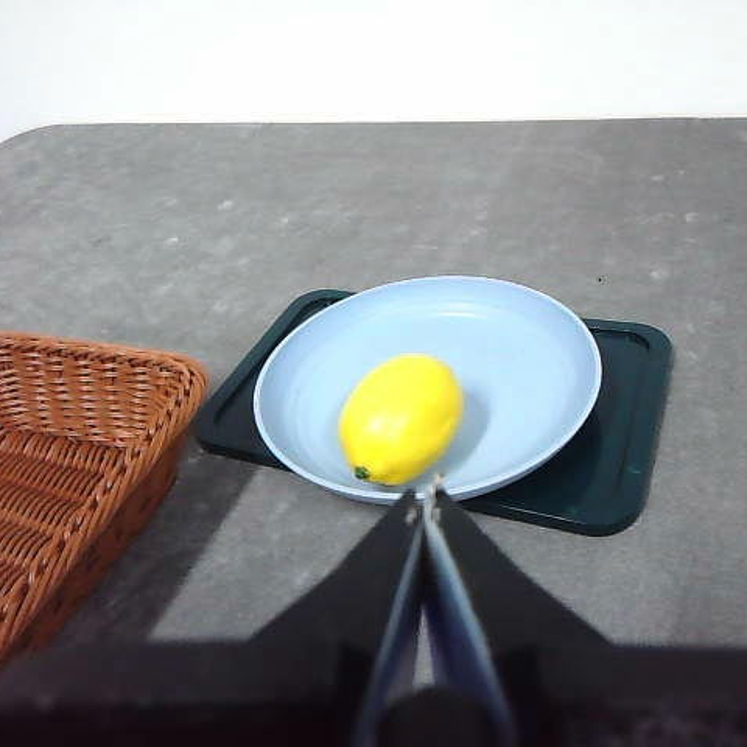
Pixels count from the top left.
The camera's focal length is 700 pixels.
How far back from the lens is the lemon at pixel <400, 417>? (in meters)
0.343 meters.

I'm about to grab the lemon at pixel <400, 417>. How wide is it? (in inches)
2.8 inches.

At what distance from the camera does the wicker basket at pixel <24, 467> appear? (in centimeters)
41.7 centimeters.

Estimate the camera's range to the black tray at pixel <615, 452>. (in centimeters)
37.1 centimeters.

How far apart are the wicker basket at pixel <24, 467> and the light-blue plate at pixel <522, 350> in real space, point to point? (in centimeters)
30.5 centimeters.

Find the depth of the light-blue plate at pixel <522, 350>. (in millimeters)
432 millimeters.

